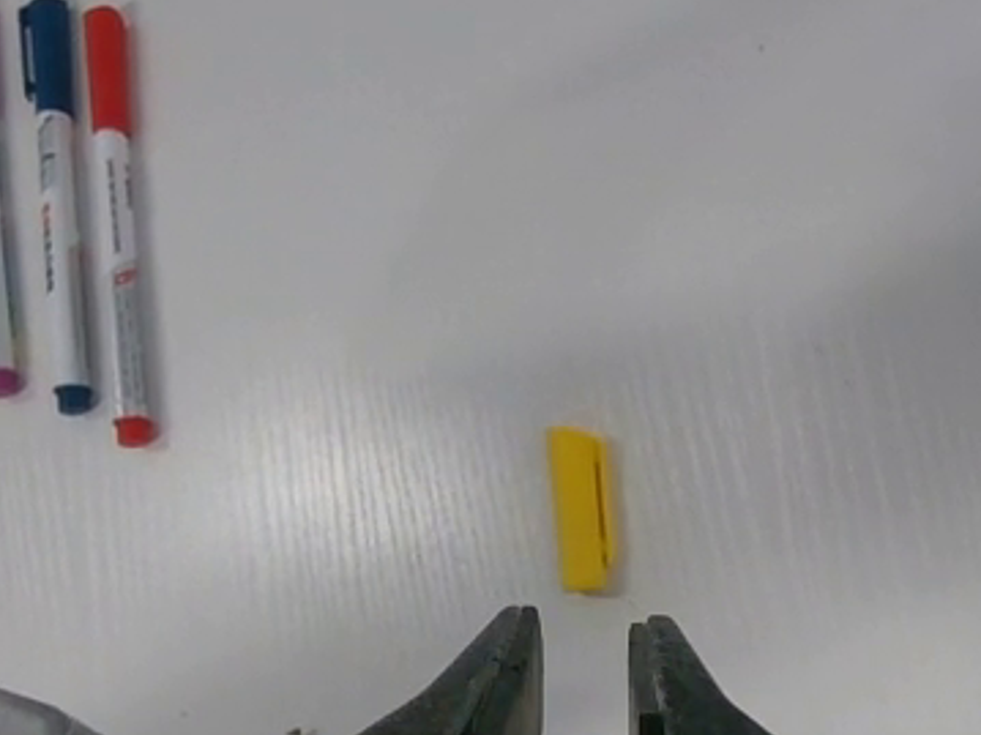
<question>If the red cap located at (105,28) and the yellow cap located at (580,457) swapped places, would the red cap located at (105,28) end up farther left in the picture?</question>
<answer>no</answer>
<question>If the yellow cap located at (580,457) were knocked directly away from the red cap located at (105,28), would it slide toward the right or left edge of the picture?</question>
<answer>right</answer>
